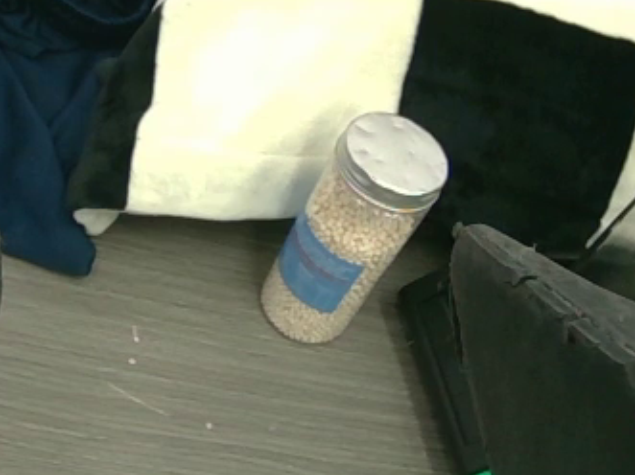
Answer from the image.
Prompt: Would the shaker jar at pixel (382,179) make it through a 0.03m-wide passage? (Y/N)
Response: N

